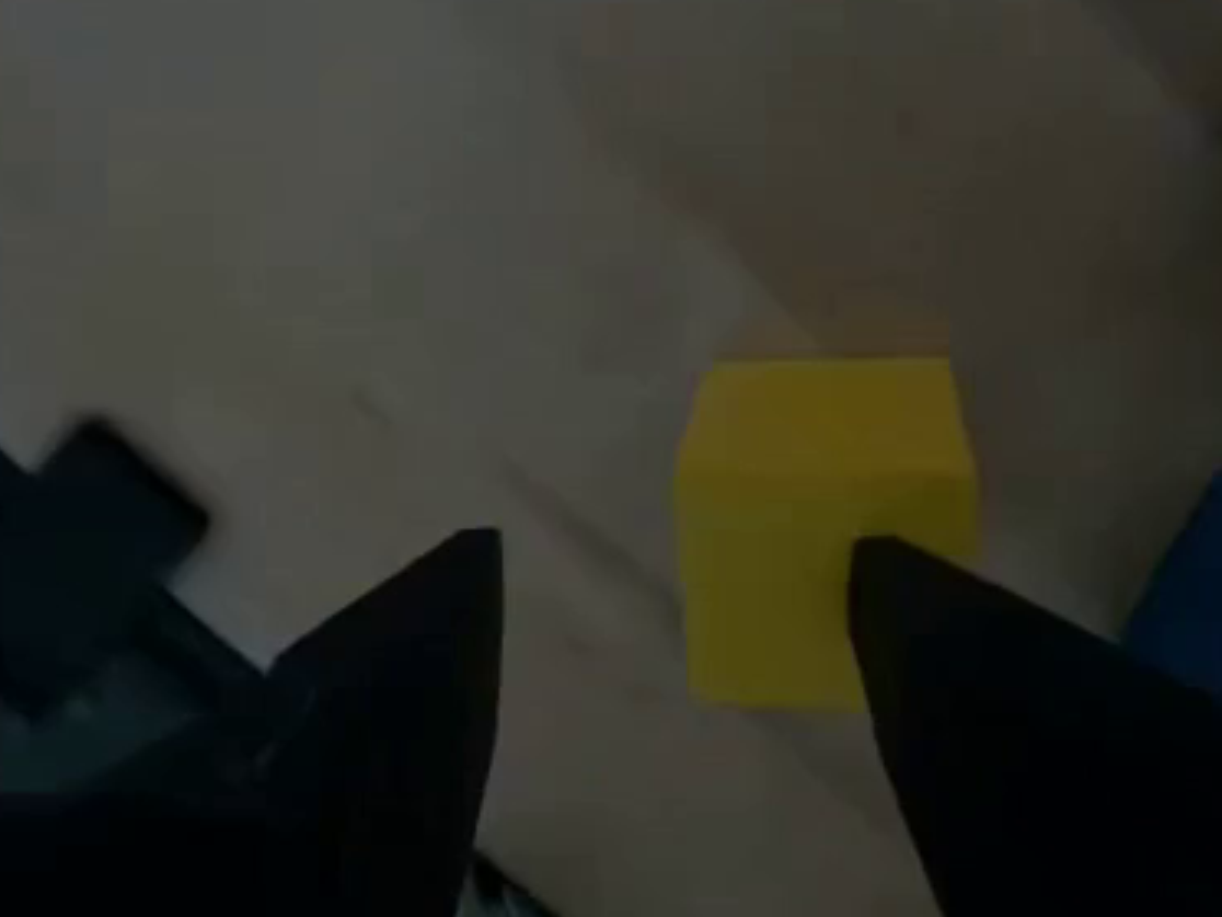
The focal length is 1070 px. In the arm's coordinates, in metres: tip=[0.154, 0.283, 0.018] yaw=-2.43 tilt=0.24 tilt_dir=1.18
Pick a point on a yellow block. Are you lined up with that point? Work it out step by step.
Yellow block: at (826, 461)
Where the gripper would land: (698, 566)
Error right in the picture ≈ 0.012 m
Error up in the picture ≈ 0.012 m
Picture right, in the arm's axes = (cos(yaw), sin(yaw)) = (cos(-2.43), sin(-2.43)) = (-0.757, -0.653)
Picture up, in the arm's axes = (-sin(yaw), cos(yaw)) = (0.653, -0.757)
Move = error right * picture right + error up * picture up = 0.012 * (-0.757, -0.653) + 0.012 * (0.653, -0.757) = (-0.001, -0.017) m
New position = tip + move = (0.154, 0.283) + (-0.001, -0.017) = (0.153, 0.266) m
Length of the move = sqrt((-0.001)^2 + (-0.017)^2) = 0.017 m
Lined up (within 0.02 m)? 0.017 < 0.02, so yes
